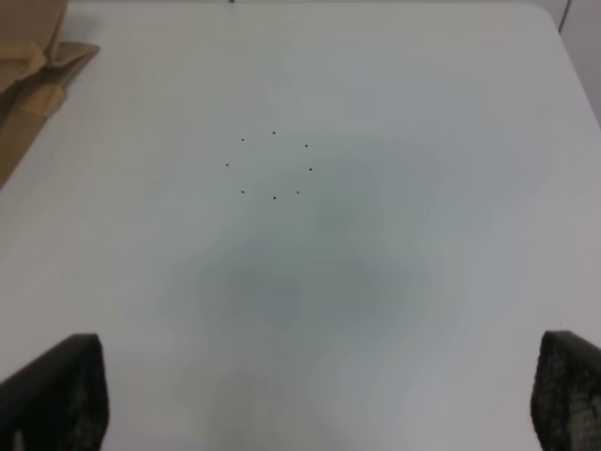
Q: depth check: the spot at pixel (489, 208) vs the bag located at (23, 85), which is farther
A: the bag located at (23, 85)
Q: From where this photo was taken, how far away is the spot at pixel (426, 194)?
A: 502 mm
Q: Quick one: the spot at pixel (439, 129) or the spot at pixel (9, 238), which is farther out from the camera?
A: the spot at pixel (439, 129)
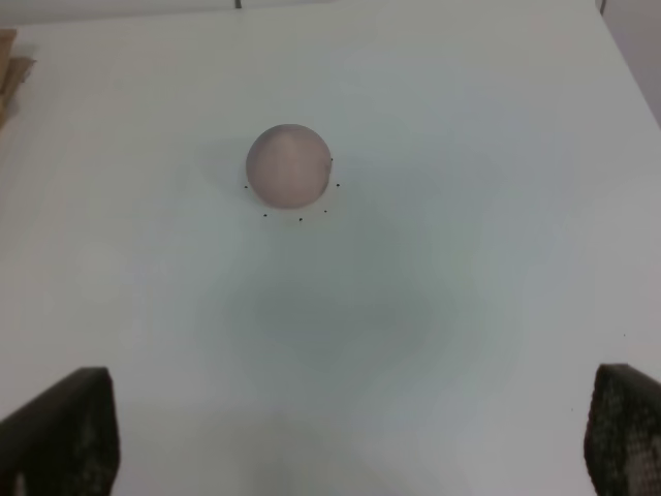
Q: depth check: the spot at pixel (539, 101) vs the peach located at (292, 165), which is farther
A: the spot at pixel (539, 101)
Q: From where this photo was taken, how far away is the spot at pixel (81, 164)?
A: 548 mm
